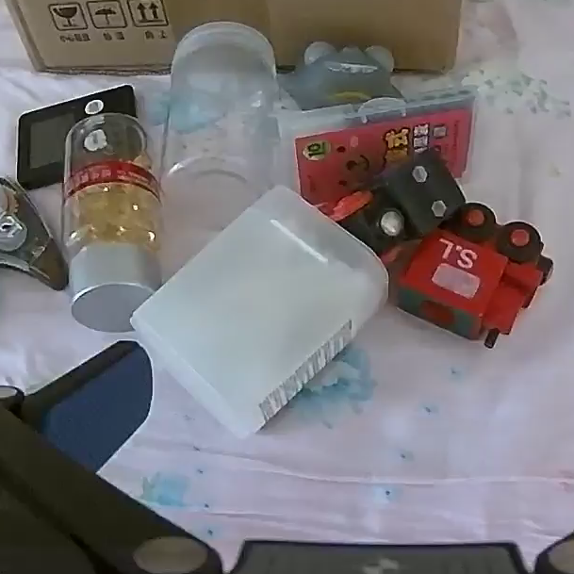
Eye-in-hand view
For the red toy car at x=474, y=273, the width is 4.9 cm.
